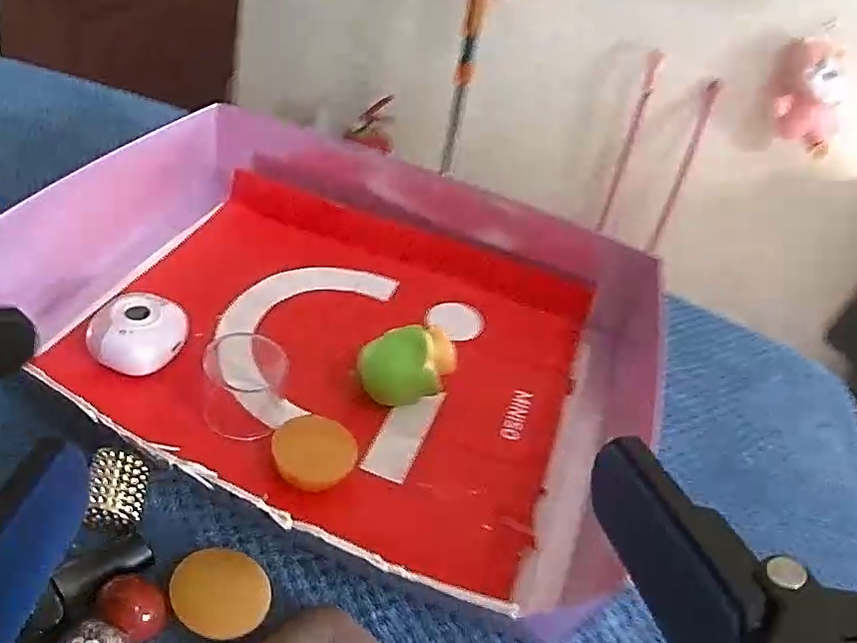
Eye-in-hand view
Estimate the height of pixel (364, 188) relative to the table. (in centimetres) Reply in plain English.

Its height is 4.1 cm.

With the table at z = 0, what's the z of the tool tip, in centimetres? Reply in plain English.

I'd estimate 12.7 cm.

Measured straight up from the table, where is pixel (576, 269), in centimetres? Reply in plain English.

Its height is 4.0 cm.

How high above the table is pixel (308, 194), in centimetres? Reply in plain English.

Its height is 2.8 cm.

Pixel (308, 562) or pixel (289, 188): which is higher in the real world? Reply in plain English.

Pixel (289, 188) is higher.

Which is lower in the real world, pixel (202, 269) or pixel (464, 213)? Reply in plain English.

Pixel (202, 269) is lower.

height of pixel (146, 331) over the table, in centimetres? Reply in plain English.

Its height is 2.5 cm.

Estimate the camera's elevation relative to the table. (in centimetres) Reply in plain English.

It's 23.4 cm up.

